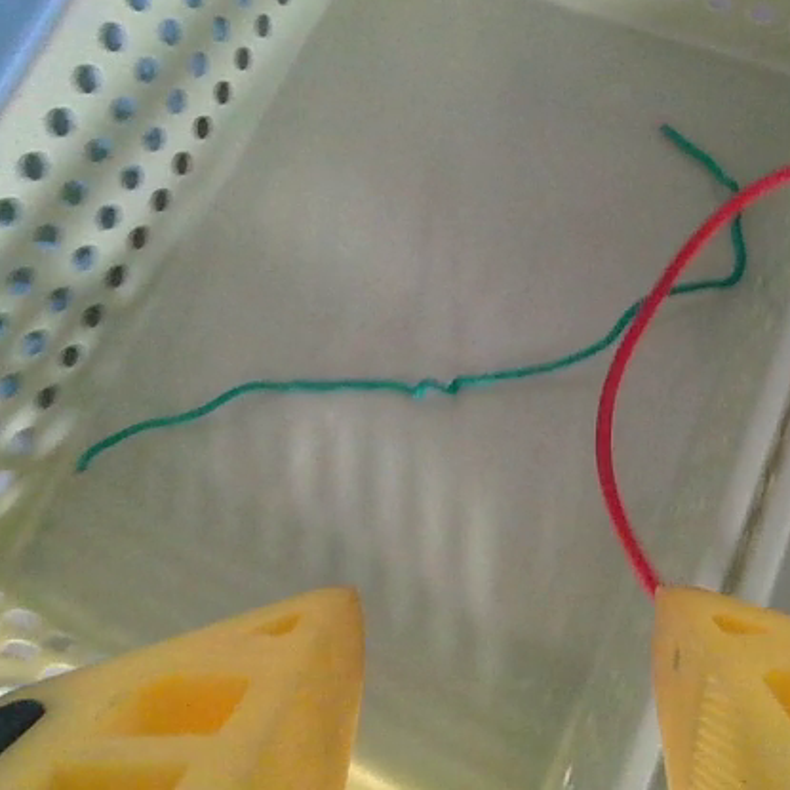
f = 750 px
wrist-cam TCP alignment to the basket located at column 326, row 132 ... left 2.6 inches / up 0.9 inches
the basket located at column 326, row 132 forward offset from the fingertips along the gripper's axis ... 8.4 inches
